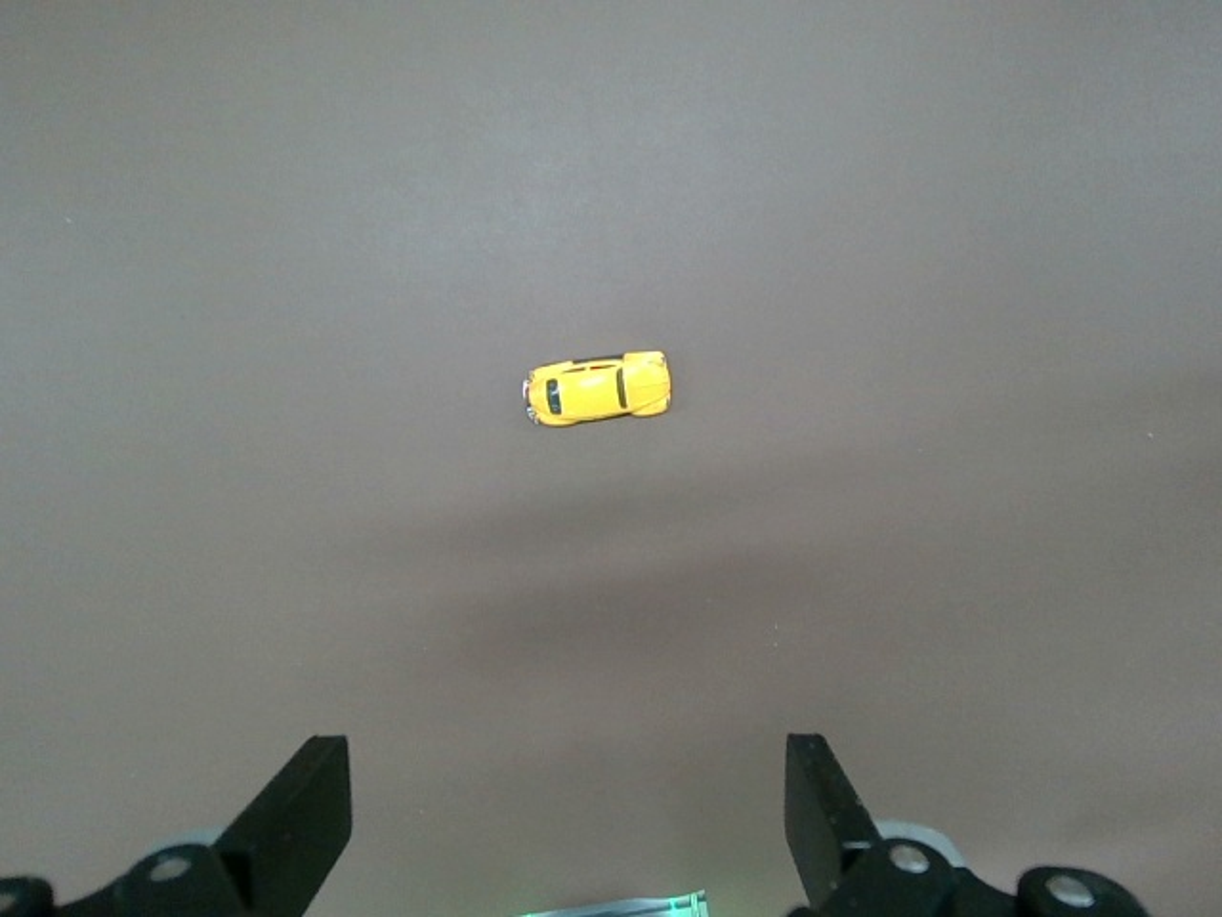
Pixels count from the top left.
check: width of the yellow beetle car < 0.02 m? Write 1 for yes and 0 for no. 0
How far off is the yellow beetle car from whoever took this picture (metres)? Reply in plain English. The camera sees the yellow beetle car at a depth of 0.539 m.
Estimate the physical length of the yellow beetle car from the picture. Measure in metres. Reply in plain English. The real-world length of the yellow beetle car comes to approximately 0.109 m.
